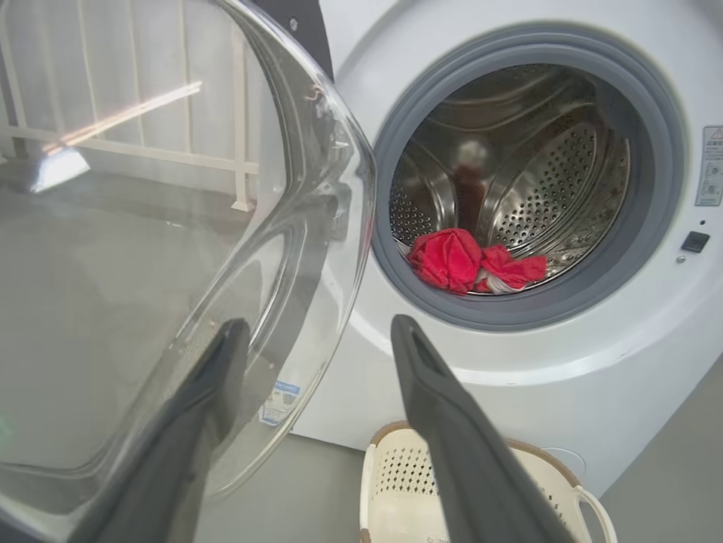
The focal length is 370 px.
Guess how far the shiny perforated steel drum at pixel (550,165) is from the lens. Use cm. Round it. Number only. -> 64
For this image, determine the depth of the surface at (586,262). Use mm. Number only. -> 471
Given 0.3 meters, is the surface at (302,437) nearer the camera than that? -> no
